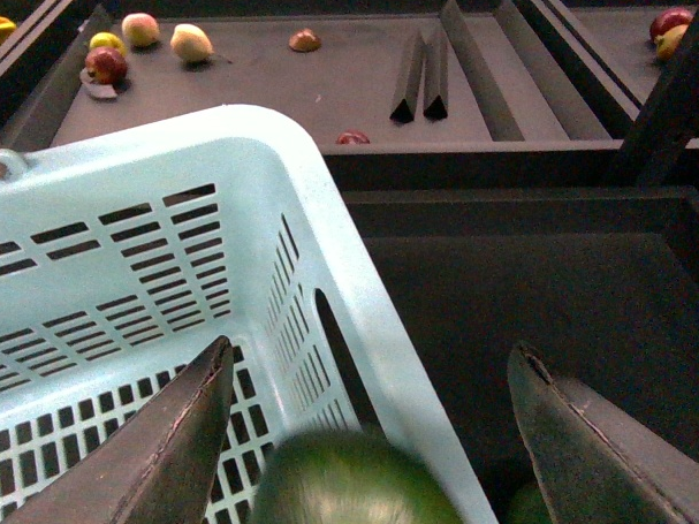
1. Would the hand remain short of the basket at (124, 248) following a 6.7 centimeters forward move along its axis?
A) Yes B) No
A
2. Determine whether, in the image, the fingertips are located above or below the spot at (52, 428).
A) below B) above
B
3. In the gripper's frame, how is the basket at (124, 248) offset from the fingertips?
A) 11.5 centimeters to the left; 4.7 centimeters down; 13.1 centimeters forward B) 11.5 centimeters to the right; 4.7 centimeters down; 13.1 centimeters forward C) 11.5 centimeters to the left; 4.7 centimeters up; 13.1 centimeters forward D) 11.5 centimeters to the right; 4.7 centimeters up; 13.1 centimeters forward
A
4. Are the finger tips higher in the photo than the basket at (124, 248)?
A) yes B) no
B
